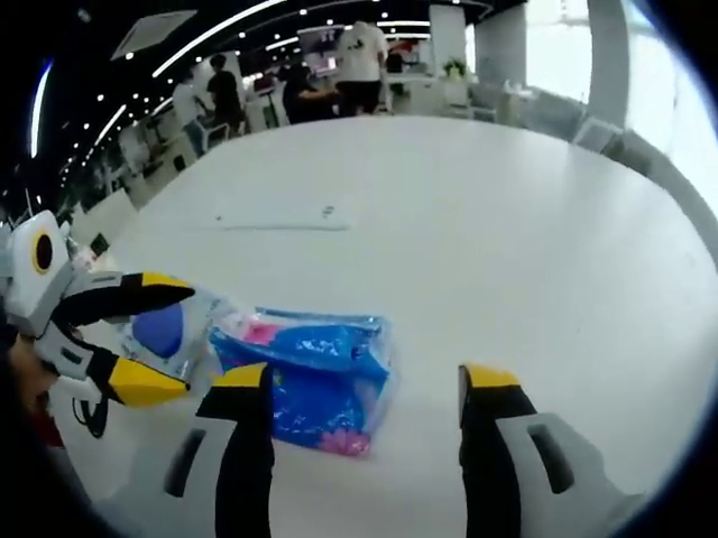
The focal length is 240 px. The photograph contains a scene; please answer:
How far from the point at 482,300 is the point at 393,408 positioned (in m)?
0.118

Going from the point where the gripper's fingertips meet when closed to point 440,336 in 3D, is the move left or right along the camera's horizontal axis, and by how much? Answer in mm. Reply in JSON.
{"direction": "right", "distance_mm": 48}

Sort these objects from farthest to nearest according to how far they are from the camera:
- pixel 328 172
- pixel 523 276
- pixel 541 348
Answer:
pixel 328 172 → pixel 523 276 → pixel 541 348

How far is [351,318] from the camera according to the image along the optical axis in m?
0.187

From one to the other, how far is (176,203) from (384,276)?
1.814 ft

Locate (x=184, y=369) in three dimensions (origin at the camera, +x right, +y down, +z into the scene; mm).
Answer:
(-152, 89, 145)

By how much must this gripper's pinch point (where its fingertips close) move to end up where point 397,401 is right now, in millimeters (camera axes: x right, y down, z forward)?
(12, 40, 16)

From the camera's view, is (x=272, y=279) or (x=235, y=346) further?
(x=272, y=279)

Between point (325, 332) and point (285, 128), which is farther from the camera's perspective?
point (285, 128)

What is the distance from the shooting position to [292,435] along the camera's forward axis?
0.123m

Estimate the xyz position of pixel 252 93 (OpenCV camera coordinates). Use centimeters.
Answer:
(-156.1, -241.2, 243.9)

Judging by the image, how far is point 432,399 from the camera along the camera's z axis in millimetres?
141

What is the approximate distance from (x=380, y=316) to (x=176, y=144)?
5142mm

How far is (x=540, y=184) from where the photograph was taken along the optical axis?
1.044 ft

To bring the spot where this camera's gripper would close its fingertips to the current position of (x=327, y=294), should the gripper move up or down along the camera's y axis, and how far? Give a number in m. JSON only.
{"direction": "up", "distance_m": 0.028}

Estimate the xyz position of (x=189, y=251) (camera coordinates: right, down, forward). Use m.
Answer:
(-0.265, -0.020, 0.290)

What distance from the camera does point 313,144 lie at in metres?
0.525

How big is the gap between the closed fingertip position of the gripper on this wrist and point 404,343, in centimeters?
5.1

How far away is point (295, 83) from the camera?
5.601 feet

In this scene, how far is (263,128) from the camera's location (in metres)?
2.896

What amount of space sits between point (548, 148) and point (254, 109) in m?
3.596

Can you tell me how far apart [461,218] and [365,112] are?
2.354 m

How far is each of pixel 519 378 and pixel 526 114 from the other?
7.818 ft

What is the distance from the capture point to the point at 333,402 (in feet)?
0.429

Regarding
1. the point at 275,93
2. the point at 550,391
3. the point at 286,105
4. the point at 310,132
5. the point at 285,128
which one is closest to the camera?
the point at 550,391

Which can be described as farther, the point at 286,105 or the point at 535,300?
the point at 286,105

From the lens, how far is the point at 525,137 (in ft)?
1.697
